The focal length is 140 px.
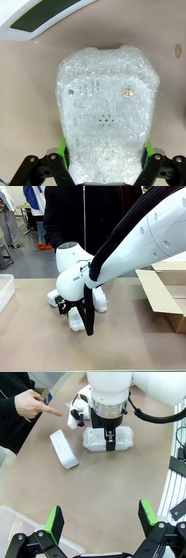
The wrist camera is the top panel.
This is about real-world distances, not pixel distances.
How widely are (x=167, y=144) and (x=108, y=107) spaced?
0.136 meters

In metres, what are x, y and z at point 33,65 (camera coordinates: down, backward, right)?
(-0.032, -0.154, -0.070)

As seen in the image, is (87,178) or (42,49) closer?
(87,178)

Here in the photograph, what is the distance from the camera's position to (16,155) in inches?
7.93

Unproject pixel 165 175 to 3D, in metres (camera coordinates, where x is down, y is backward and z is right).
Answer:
(0.063, -0.084, 0.055)

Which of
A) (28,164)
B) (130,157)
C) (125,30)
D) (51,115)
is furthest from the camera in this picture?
(51,115)

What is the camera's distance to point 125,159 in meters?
0.111

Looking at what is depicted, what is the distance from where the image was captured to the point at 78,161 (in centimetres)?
11.5

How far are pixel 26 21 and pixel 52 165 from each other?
4.45 inches

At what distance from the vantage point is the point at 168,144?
0.172 m

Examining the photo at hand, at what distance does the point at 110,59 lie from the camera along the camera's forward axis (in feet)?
0.321

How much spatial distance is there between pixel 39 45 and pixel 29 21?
4.8cm

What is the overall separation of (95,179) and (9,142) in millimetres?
159

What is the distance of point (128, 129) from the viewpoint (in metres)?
0.102

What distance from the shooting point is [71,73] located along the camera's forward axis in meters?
0.098

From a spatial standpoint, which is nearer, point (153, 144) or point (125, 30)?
point (125, 30)

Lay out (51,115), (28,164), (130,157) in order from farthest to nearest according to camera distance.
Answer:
1. (51,115)
2. (130,157)
3. (28,164)

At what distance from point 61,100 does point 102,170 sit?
7.5 cm

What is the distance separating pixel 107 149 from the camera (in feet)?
0.357

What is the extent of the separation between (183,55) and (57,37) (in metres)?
0.144

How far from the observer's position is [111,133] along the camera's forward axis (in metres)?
0.104

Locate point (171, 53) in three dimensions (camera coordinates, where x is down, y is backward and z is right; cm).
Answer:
(-4.4, -13.7, 8.8)

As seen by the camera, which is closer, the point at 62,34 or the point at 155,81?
the point at 155,81
